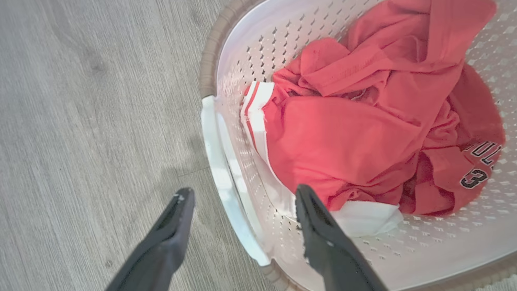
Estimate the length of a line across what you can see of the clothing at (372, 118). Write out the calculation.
Physical size ≈ 18.5 cm
Opposite edges: (365, 14), (378, 202)
Size in the image = √((378 − 365)² + (202 − 14)²) = 188 px
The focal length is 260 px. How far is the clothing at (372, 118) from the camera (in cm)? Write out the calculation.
Distance = focal length × physical size / size in the image = 260 × 18.5 / 188 = 25.6 cm
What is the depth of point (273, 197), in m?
0.260
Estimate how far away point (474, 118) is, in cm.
26.3
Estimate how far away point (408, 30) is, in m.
0.232
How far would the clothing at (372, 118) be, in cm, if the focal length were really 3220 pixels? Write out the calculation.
Distance = focal length × physical size / size in the image = 3220 × 18.5 / 188 = 316.9 cm
